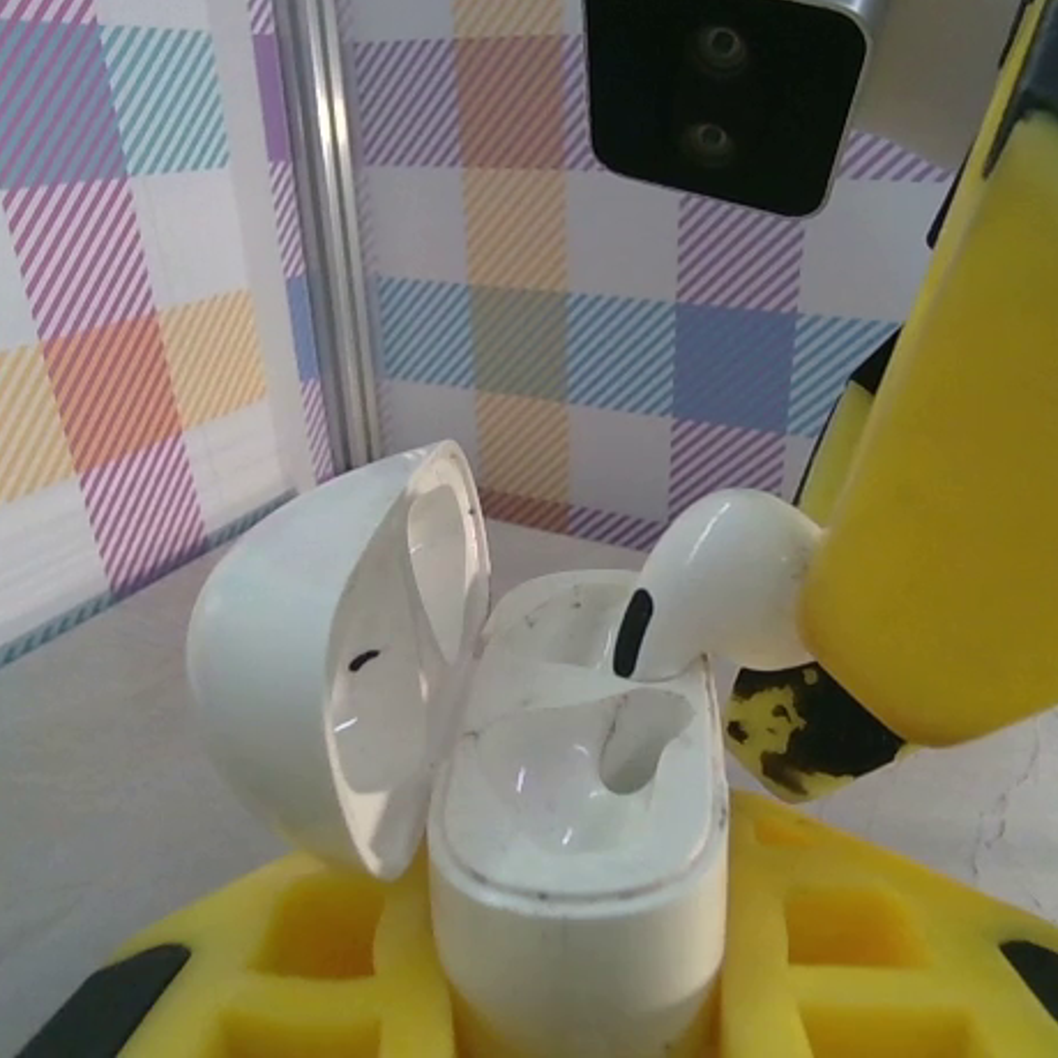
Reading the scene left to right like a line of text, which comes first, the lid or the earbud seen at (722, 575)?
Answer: The lid.
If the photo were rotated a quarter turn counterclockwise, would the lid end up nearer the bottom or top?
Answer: Bottom.
